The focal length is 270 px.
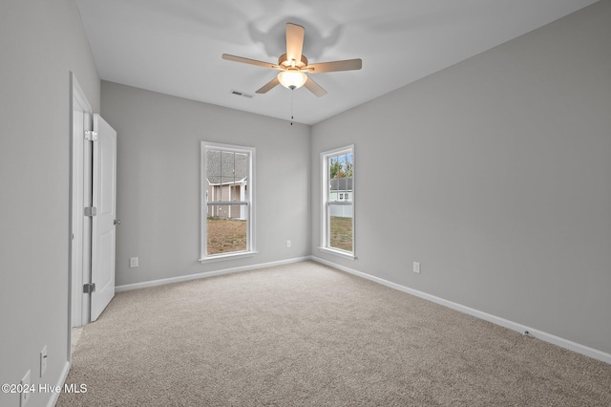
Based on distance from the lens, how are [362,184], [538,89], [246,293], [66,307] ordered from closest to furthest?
1. [66,307]
2. [538,89]
3. [246,293]
4. [362,184]

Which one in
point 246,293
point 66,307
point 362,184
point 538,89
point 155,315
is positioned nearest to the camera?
point 66,307

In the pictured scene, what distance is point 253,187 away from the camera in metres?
4.67

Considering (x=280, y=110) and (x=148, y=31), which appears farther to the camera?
(x=280, y=110)

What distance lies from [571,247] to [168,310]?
12.6ft

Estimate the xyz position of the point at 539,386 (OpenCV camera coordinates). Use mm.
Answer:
(1535, 1197, 1774)

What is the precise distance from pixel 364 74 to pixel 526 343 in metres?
3.12

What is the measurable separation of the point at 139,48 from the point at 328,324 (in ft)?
10.9

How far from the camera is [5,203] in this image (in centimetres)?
109

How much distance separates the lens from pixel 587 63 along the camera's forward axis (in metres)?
2.13

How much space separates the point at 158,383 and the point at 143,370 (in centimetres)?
23

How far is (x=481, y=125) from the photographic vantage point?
2779mm

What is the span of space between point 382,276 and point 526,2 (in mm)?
3229

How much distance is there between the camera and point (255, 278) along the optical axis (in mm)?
4129

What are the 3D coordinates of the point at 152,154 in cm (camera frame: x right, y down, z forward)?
(-212, -68, 375)

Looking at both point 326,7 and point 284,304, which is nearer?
point 326,7

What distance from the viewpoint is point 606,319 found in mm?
2039

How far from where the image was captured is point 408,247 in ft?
11.7

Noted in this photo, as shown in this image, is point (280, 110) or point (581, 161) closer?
point (581, 161)

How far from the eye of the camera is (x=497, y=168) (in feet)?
8.73

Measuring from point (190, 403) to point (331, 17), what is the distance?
9.75 ft

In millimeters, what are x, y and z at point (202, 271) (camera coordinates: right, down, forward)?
(-1579, 1050, 4168)

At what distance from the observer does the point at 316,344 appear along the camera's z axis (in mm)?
2273
